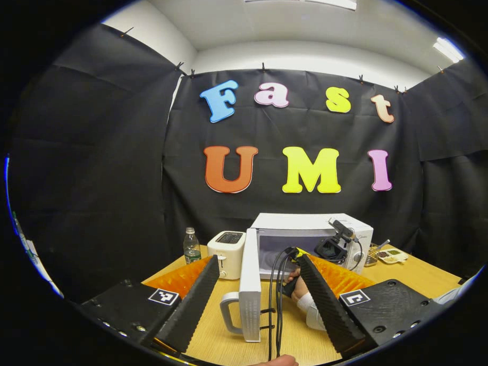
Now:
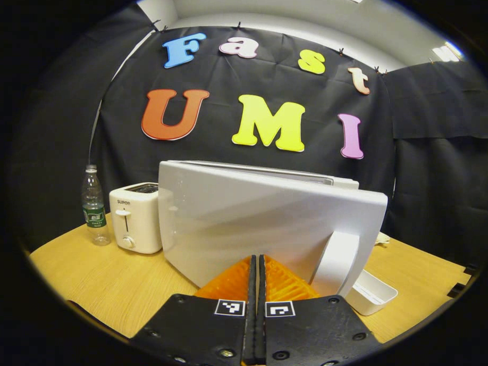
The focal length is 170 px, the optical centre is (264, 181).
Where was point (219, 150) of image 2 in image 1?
[273, 199]
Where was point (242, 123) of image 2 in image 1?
[288, 174]
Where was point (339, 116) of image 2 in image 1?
[369, 153]
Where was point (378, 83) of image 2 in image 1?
[400, 105]
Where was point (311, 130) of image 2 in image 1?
[346, 171]
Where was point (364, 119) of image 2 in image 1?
[391, 150]
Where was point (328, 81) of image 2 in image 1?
[355, 118]
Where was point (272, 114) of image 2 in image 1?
[312, 162]
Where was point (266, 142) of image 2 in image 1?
[310, 188]
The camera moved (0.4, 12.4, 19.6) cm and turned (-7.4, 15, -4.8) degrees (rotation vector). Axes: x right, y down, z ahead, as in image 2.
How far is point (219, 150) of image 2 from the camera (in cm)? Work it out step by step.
Same point in image 1: (273, 199)
Lens distortion: too large to triangulate
Estimated depth ≈ 67.8 cm
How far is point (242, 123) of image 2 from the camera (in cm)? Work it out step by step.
Same point in image 1: (288, 174)
Lens distortion: too large to triangulate
Estimated depth ≈ 69.4 cm
